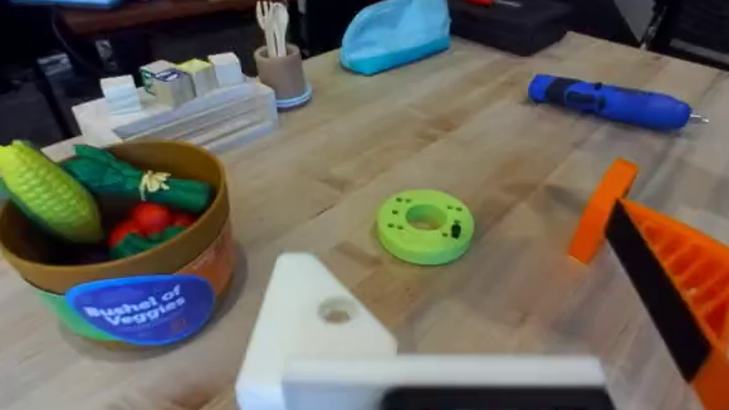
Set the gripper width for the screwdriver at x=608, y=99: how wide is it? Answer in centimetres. Around 4.4 centimetres
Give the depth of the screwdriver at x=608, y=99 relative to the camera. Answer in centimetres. Around 60.4 centimetres
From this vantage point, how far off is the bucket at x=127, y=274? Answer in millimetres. Around 262 millimetres
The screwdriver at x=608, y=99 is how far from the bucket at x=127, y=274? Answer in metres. Around 0.581 metres
